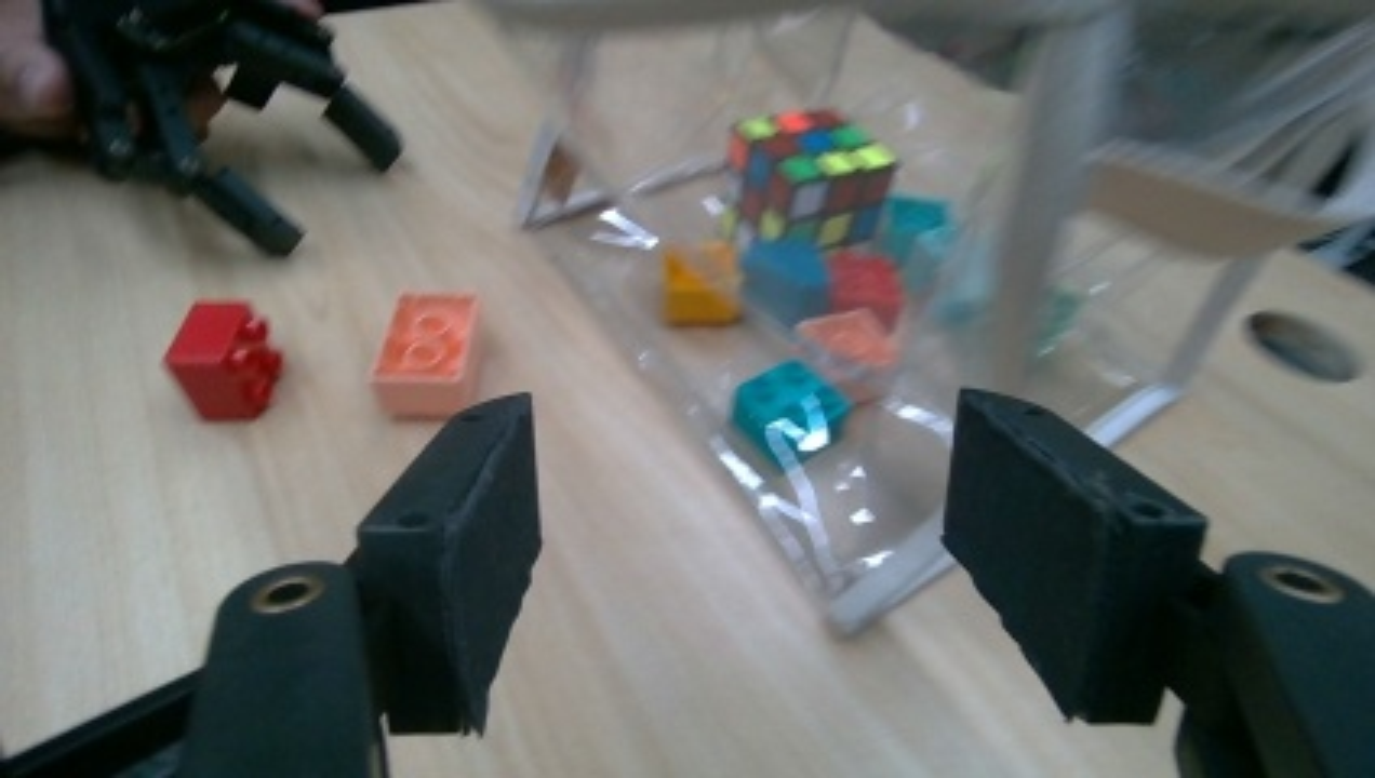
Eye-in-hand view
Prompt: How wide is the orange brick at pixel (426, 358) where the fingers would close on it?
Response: 1.4 inches

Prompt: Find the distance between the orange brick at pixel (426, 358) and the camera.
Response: 10.3 inches

